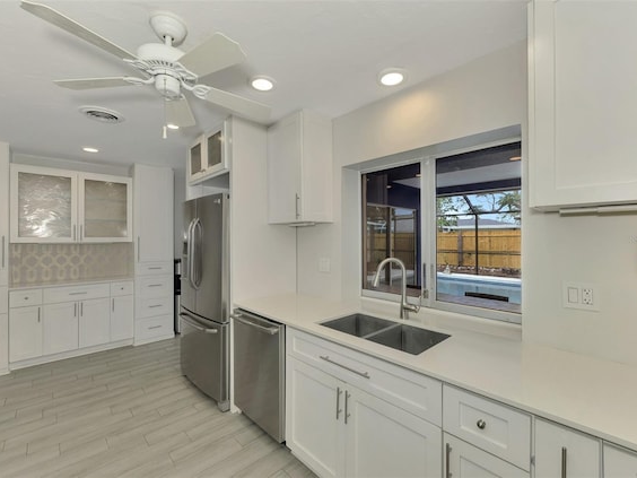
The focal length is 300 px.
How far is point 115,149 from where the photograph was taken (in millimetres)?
3232

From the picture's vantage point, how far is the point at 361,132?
2.31 metres

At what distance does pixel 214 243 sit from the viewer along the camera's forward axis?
2.37m

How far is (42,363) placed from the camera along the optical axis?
3175mm

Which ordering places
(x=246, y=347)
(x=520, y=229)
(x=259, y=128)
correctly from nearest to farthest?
(x=520, y=229)
(x=246, y=347)
(x=259, y=128)

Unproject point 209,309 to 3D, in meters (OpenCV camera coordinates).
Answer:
(-0.91, 0.58, 2.43)

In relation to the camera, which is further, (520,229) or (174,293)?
(174,293)

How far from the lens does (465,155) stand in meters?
1.99

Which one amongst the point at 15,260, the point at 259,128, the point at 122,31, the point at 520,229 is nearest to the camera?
the point at 122,31

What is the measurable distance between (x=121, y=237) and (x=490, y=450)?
4263mm

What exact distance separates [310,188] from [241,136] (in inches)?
28.9

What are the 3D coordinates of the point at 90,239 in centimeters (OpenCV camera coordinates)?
(-284, 0, 357)

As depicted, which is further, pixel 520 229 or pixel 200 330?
pixel 200 330

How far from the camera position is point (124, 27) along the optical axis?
134 cm

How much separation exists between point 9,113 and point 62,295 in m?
2.02

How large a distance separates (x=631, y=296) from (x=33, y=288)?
4782 mm

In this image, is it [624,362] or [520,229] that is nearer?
[624,362]

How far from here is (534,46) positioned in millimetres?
1237

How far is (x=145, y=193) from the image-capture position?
12.6ft

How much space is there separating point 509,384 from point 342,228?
62.7 inches

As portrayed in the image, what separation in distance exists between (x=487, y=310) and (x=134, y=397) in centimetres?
287

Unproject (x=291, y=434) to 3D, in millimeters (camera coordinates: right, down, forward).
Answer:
(-172, 1219, 1859)

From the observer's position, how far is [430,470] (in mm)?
1215
